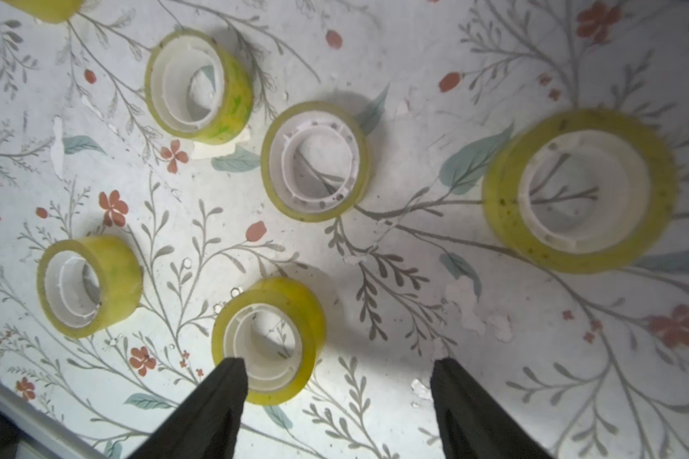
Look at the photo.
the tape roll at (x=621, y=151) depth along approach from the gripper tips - 2 centimetres.
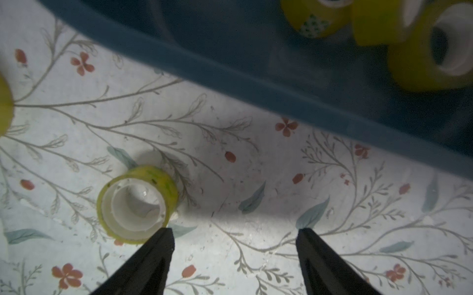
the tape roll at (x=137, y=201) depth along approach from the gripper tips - 2 centimetres.
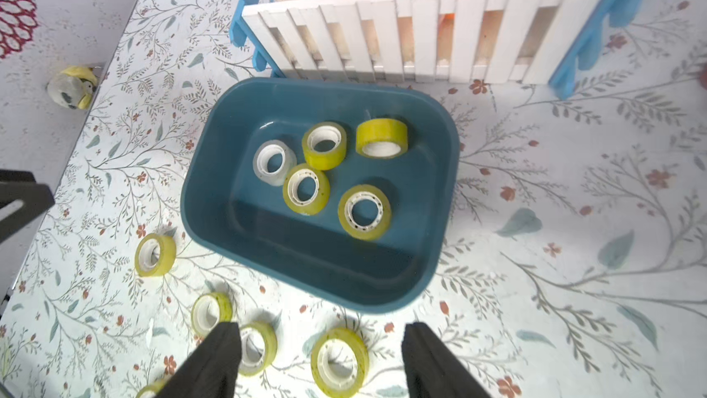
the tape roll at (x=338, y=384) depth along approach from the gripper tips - 8 centimetres.
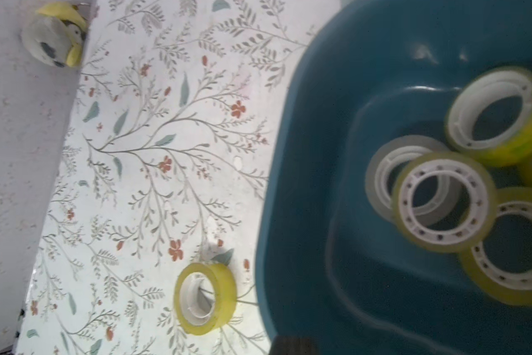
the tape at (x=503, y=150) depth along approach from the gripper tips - 6 centimetres.
